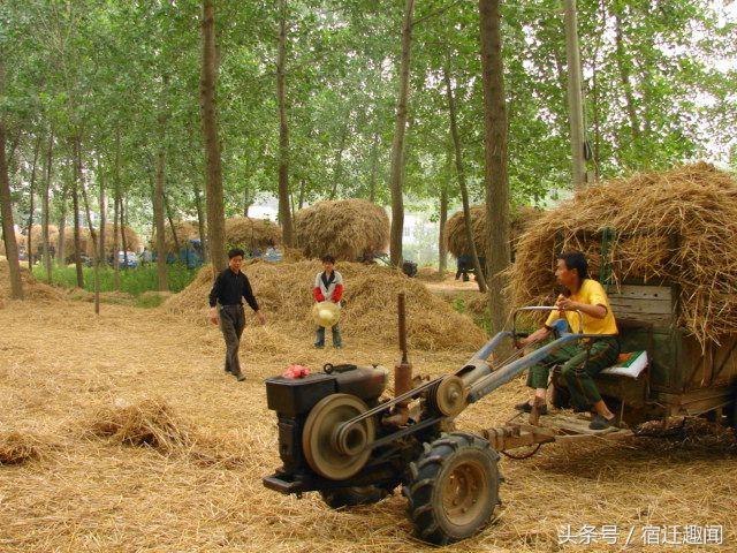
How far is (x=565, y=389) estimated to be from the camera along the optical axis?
18.7 ft

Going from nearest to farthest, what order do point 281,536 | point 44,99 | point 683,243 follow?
point 281,536 → point 683,243 → point 44,99

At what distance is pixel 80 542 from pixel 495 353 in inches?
248

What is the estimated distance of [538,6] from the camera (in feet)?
42.3

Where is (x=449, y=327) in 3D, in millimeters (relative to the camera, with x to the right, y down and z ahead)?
(1546, 976, 13328)

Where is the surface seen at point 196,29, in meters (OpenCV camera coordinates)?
(-3.53, -5.07, 14.35)

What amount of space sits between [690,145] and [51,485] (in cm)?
1205

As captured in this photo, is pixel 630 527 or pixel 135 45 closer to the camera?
pixel 630 527

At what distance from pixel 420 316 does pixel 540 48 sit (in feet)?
22.4

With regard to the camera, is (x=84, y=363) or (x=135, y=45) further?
(x=135, y=45)

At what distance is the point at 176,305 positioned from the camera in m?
17.1

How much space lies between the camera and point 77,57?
1767 cm

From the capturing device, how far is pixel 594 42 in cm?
1373

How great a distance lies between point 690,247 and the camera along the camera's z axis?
539 centimetres

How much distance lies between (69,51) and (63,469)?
48.6 ft

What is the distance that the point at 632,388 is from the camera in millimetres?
5402

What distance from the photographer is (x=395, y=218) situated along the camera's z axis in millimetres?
16562

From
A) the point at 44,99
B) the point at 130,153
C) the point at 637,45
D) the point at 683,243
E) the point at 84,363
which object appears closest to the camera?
the point at 683,243

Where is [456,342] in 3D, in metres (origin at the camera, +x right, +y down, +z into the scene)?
(1.64, 1.23, 13.02)

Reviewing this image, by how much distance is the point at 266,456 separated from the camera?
18.9 ft

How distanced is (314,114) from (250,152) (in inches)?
359

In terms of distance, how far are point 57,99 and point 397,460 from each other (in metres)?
14.4

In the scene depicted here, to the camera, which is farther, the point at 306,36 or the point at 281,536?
the point at 306,36
